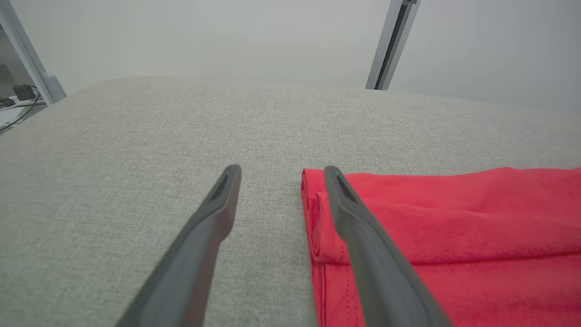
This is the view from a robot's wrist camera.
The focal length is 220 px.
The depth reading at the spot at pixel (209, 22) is 559 mm.
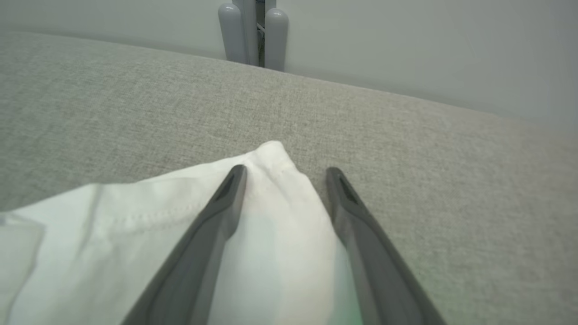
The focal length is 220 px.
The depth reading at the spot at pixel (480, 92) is 403 mm.
